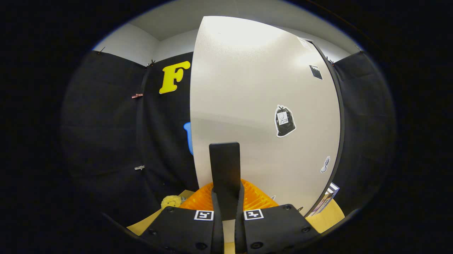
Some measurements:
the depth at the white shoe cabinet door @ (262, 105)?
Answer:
Looks like 15.1 centimetres.
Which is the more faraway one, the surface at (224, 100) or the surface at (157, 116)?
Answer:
Probably the surface at (157, 116).
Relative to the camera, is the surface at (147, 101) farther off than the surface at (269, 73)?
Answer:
Yes
